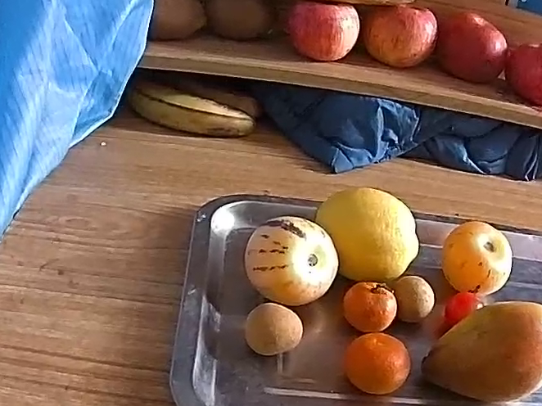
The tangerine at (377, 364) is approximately 3.4 cm in width.
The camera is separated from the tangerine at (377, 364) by 29.1 cm.
